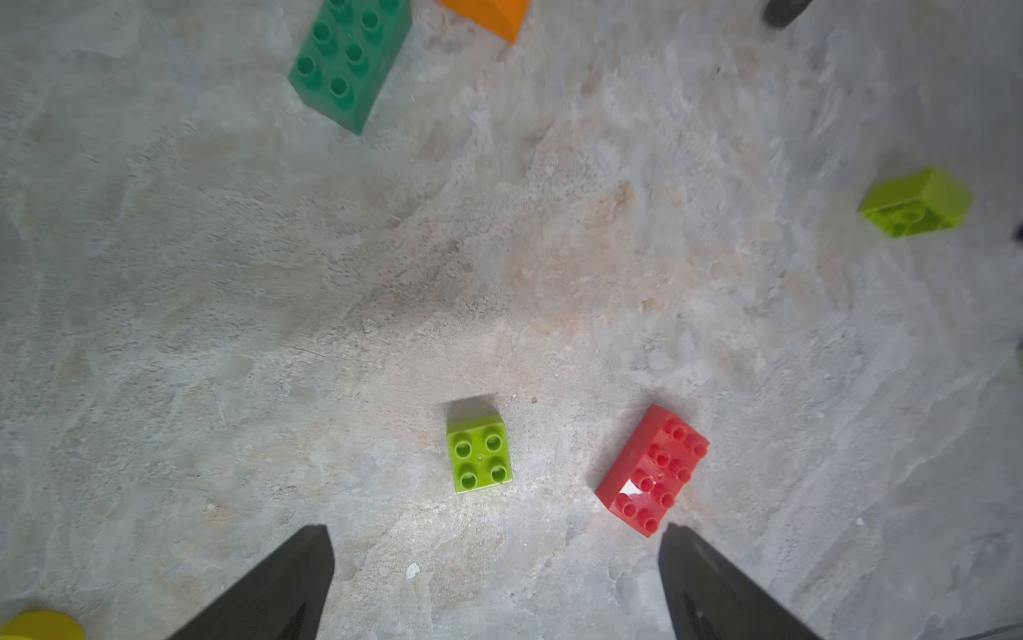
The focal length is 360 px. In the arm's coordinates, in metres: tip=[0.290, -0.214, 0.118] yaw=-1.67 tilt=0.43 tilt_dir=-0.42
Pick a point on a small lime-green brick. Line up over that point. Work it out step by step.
Small lime-green brick: pixel (479, 454)
Going straight down, the gripper lands at: (472, 430)
Offset right in the picture ≈ 0.003 m
Offset up in the picture ≈ -0.012 m
Picture right, in the arm's axes = (cos(yaw), sin(yaw)) = (cos(-1.67), sin(-1.67)) = (-0.099, -0.995)
Picture up, in the arm's axes = (-sin(yaw), cos(yaw)) = (0.995, -0.099)
Move = offset right * picture right + offset up * picture up = 0.003 * (-0.099, -0.995) + (-0.012) * (0.995, -0.099) = (-0.012, -0.002) m
Target = tip + move = (0.290, -0.214) + (-0.012, -0.002) = (0.278, -0.216) m
Distance to move = sqrt((-0.012)^2 + (-0.002)^2) = 0.012 m
Lined up before the move (within 0.02 m)? 0.012 < 0.02, so yes
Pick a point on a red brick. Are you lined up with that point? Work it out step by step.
Red brick: pixel (653, 471)
Going straight down, the gripper lands at: (472, 430)
Offset right in the picture ≈ 0.101 m
Offset up in the picture ≈ -0.026 m
Picture right, in the arm's axes = (cos(yaw), sin(yaw)) = (cos(-1.67), sin(-1.67)) = (-0.099, -0.995)
Picture up, in the arm's axes = (-sin(yaw), cos(yaw)) = (0.995, -0.099)
Move = offset right * picture right + offset up * picture up = 0.101 * (-0.099, -0.995) + (-0.026) * (0.995, -0.099) = (-0.036, -0.098) m
Target = tip + move = (0.290, -0.214) + (-0.036, -0.098) = (0.254, -0.312) m
Distance to move = sqrt((-0.036)^2 + (-0.098)^2) = 0.104 m
Lined up (within 0.02 m)? 0.104 >= 0.02, so no
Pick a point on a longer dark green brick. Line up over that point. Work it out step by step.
Longer dark green brick: pixel (352, 61)
Going straight down, the gripper lands at: (472, 430)
Offset right in the picture ≈ -0.053 m
Offset up in the picture ≈ 0.164 m
Picture right, in the arm's axes = (cos(yaw), sin(yaw)) = (cos(-1.67), sin(-1.67)) = (-0.099, -0.995)
Picture up, in the arm's axes = (-sin(yaw), cos(yaw)) = (0.995, -0.099)
Move = offset right * picture right + offset up * picture up = -0.053 * (-0.099, -0.995) + 0.164 * (0.995, -0.099) = (0.168, 0.036) m
Target = tip + move = (0.290, -0.214) + (0.168, 0.036) = (0.458, -0.178) m
Distance to move = sqrt(0.168^2 + 0.036^2) = 0.172 m
Lined up before the move (within 0.02 m)? 0.172 >= 0.02, so no
